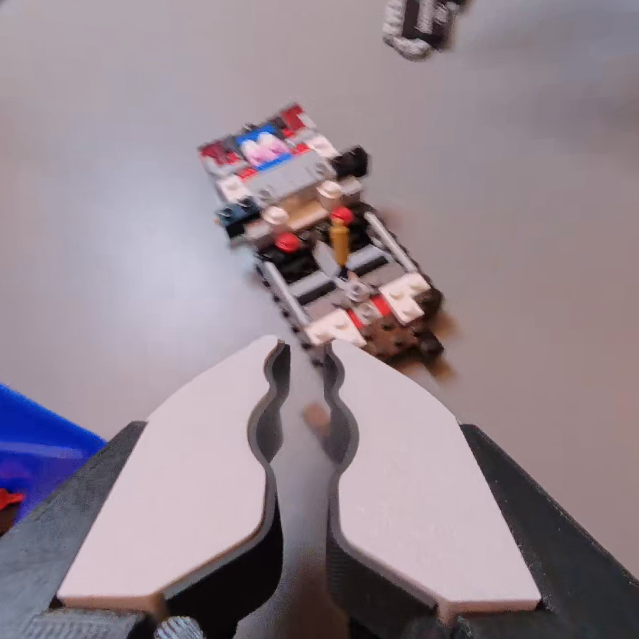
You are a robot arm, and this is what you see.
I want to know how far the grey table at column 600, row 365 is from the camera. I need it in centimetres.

About 17.3 cm

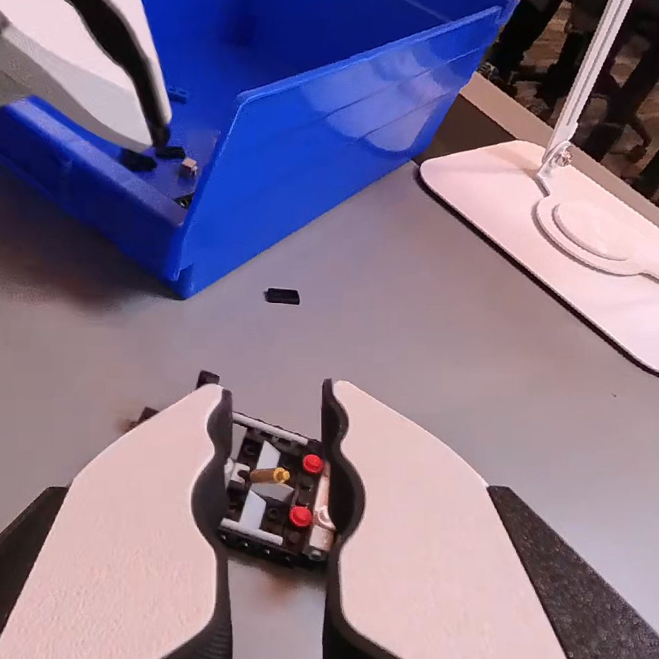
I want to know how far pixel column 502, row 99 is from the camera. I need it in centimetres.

About 59.6 cm

